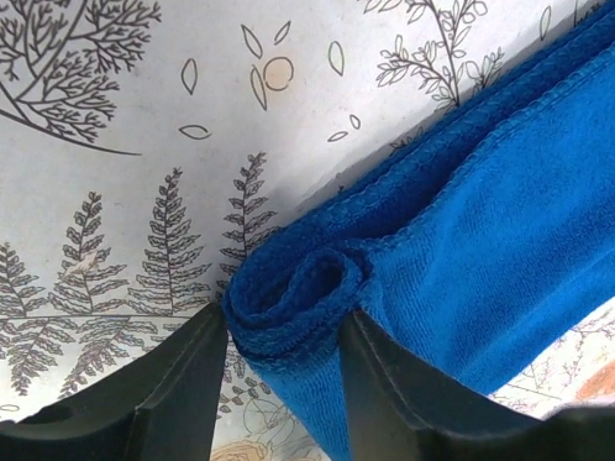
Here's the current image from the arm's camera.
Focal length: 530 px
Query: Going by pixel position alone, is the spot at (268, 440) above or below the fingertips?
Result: below
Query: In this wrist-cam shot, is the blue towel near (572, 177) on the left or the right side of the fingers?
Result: right
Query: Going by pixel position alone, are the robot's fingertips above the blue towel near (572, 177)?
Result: no
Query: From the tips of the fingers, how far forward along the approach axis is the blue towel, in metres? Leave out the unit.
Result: 0.041
